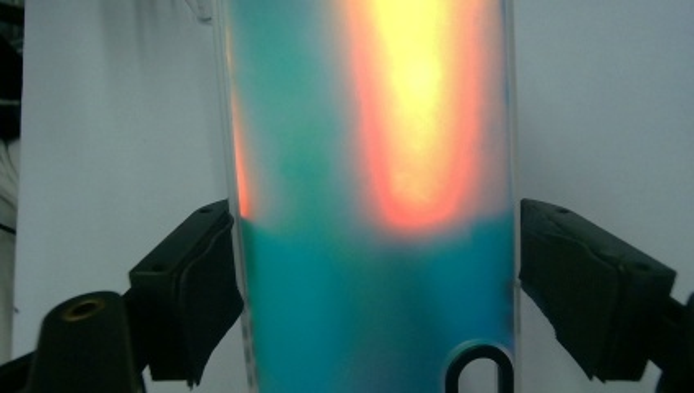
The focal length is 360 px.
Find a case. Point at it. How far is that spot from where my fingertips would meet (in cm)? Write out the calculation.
Where the fingertips would meet: at (374, 217), depth ≈ 11.2 cm
Case: at (369, 205), depth ≈ 7.5 cm
Forward = object depth - fingertip depth = 7.5 - 11.2 = -3.7 cm
Right of the fingertips ≈ -0.4 cm
Down from the fingertips ≈ -0.5 cm
Distance = √(forward² + right² + down²) = √((-3.7)² + (-0.4)² + (-0.5)²) = 3.8 cm
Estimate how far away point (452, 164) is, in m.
0.076
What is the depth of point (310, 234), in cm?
7.5
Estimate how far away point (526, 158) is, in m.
0.158
